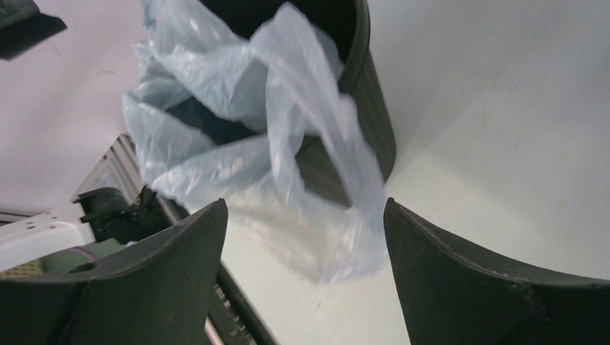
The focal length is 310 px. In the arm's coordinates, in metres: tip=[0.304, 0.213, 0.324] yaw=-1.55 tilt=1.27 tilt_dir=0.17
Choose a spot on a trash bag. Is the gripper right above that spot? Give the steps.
Trash bag: pixel (234, 95)
Where the gripper would land: (407, 256)
Error right in the picture: about -0.089 m
Error up in the picture: about 0.117 m
Picture right, in the arm's axes = (cos(yaw), sin(yaw)) = (cos(-1.55), sin(-1.55)) = (0.021, -1.000)
Picture up, in the arm's axes = (-sin(yaw), cos(yaw)) = (1.000, 0.021)
Move = error right * picture right + error up * picture up = -0.089 * (0.021, -1.000) + 0.117 * (1.000, 0.021) = (0.115, 0.091) m
Goal = tip + move = (0.304, 0.213) + (0.115, 0.091) = (0.419, 0.304) m
Length of the move = sqrt(0.115^2 + 0.091^2) = 0.147 m
Lined up (within 0.02 m)? 0.147 >= 0.02, so no
